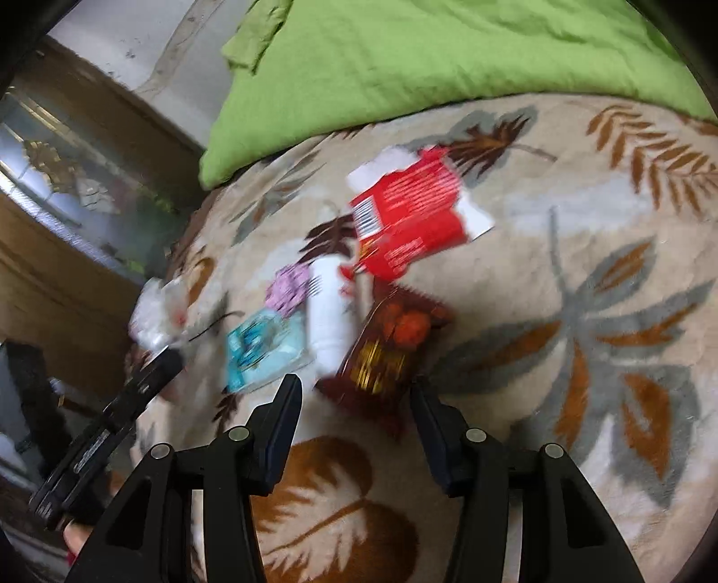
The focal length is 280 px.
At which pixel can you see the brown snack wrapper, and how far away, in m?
(391, 345), 0.129 m

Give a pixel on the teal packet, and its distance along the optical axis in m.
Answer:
(265, 345), 0.180 m

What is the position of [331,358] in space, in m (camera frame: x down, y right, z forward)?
(0.026, -0.013, 0.149)

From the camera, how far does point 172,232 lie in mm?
822

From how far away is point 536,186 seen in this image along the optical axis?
13.5 centimetres

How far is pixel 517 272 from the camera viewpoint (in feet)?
0.411

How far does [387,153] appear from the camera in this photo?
0.572ft

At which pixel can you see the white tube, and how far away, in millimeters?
(330, 310), 158 millimeters

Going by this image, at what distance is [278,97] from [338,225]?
11.76 inches

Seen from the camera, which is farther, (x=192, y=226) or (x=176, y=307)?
(x=192, y=226)

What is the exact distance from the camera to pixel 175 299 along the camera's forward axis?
0.602ft

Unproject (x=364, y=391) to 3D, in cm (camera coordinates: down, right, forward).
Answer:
(3.8, 0.5, 12.6)

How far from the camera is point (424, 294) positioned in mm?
155

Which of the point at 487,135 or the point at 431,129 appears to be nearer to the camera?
the point at 487,135

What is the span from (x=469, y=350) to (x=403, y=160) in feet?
0.437

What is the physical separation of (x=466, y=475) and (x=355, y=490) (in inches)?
3.16

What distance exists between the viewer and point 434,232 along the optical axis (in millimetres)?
148

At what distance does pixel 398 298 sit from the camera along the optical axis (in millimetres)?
140

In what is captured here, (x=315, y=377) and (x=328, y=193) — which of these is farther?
(x=328, y=193)

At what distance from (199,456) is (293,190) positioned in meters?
0.311
